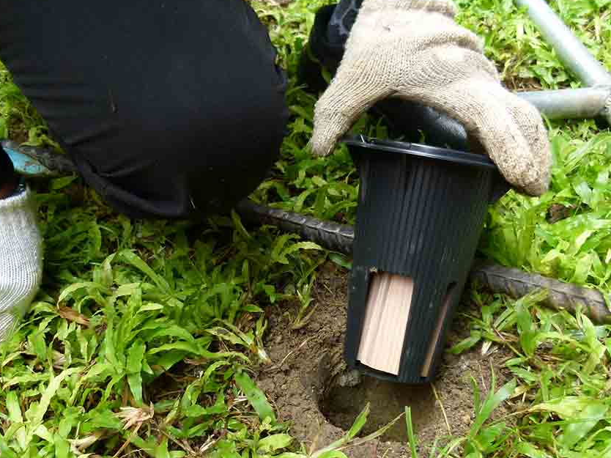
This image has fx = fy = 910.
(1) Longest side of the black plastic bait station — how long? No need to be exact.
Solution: Approximately 18 cm
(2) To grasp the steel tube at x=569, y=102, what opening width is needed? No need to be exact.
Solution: Approximately 3 cm
